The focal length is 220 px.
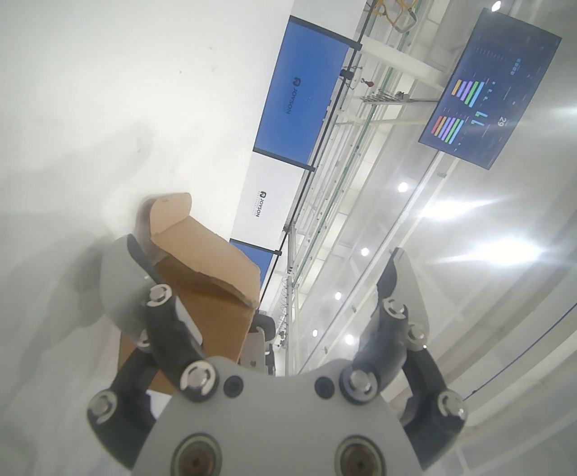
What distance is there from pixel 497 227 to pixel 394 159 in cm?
244.2

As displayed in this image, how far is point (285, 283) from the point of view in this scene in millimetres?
7754

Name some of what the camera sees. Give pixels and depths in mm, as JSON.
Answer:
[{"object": "screen", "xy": [489, 89], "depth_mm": 2406}]

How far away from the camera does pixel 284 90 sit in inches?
105.96

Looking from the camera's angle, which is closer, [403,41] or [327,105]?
[327,105]

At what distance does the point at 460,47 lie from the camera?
319.1 cm

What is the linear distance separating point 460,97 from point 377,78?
2623 mm

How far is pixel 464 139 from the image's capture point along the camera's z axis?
8.858ft

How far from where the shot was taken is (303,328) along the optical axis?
24.577ft

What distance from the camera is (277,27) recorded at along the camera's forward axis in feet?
1.07

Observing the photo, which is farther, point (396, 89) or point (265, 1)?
point (396, 89)

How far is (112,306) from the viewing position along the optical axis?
0.254 feet

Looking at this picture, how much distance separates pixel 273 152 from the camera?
296.1 centimetres

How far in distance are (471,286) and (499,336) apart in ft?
3.09

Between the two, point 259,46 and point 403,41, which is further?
point 403,41

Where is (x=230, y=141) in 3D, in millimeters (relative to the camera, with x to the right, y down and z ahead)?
(-65, -124, 277)

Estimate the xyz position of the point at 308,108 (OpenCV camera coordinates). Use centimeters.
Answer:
(36.0, -165.3, 273.1)

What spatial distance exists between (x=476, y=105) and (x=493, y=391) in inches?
180.13
